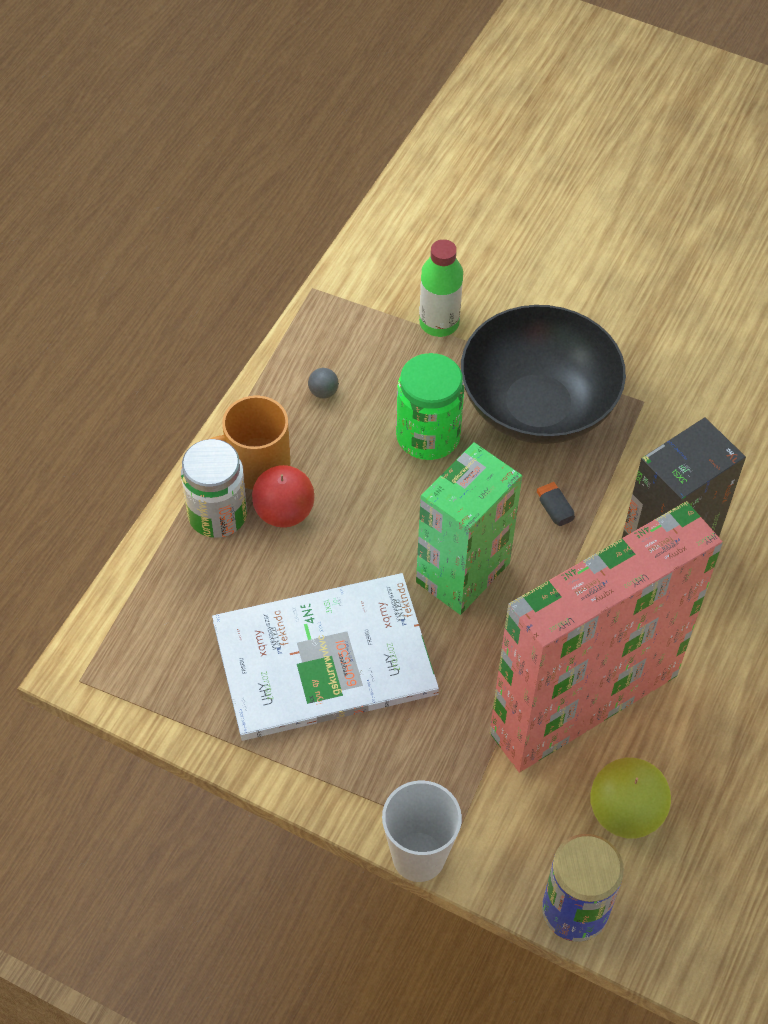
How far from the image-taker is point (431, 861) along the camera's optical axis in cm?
162.5

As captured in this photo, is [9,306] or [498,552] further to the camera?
[9,306]

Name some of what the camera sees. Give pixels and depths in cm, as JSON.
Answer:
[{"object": "box", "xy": [467, 527], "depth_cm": 170.5}, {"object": "ball", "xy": [323, 383], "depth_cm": 198.2}]

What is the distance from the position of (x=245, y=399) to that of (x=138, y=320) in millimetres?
1234

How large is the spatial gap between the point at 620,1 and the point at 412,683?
2221 mm

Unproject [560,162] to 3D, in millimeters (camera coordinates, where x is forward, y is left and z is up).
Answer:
(2225, -232, 459)

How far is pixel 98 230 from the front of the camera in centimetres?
320.2

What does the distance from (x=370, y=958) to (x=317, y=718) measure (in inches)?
31.73

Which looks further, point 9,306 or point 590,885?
point 9,306

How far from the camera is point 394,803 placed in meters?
1.64

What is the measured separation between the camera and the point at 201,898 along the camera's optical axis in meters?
2.50

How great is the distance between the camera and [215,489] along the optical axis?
5.972ft

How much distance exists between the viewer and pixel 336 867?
2.52 metres

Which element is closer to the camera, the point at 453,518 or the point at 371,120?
the point at 453,518

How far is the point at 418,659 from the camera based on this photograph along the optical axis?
1.81 metres

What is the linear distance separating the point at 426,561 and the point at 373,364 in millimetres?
323

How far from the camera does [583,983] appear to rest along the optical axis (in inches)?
95.87

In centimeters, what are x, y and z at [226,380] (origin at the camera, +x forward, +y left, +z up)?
(301.3, 28.0, 23.4)
